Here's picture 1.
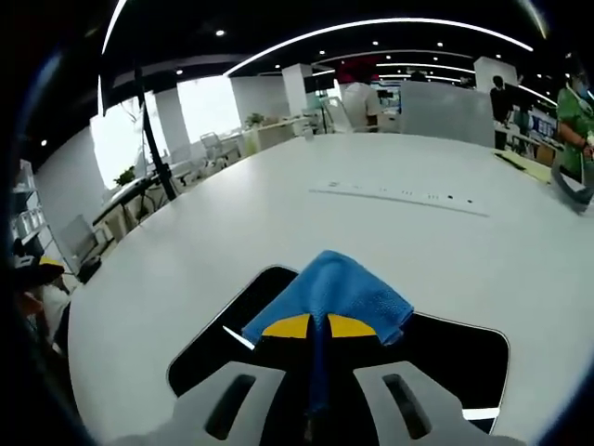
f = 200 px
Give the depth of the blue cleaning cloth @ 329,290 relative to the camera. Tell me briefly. About 0.125 metres.
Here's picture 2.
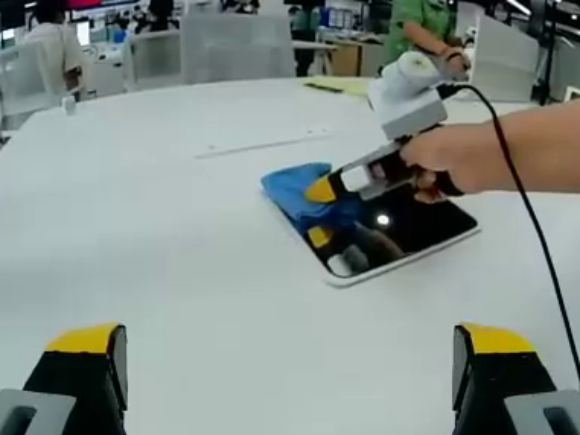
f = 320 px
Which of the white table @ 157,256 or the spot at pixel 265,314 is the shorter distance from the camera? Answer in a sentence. The spot at pixel 265,314 is closest.
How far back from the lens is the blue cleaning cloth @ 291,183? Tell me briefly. 0.403 metres from the camera.
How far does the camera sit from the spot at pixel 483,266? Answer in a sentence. Its depth is about 0.318 metres.
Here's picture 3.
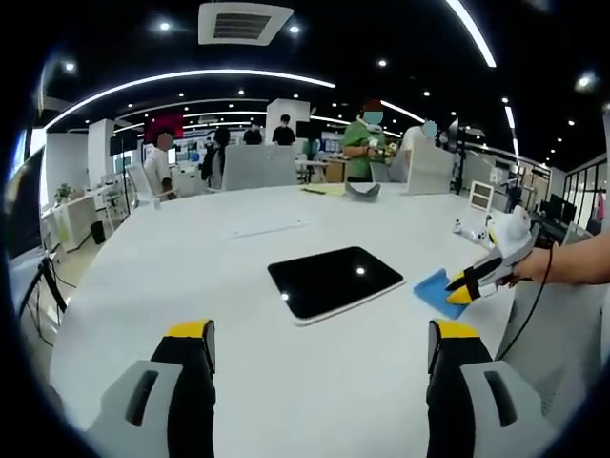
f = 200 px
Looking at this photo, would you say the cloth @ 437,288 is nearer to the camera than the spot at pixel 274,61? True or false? true
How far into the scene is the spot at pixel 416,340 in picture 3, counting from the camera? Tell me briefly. 0.237 metres from the camera.
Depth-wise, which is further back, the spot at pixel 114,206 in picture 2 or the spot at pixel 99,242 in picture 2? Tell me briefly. The spot at pixel 114,206 in picture 2, I'd say.
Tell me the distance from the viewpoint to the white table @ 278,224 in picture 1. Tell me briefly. About 0.264 metres from the camera.
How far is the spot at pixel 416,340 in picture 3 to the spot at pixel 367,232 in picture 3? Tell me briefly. Estimated: 0.389 metres.
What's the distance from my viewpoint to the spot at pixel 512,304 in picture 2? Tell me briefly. 0.268 metres.
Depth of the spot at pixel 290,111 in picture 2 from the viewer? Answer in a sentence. It's 0.755 metres away.
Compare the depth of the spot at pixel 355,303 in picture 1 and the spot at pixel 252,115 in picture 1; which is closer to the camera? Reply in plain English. The spot at pixel 355,303 in picture 1, by the look of it.
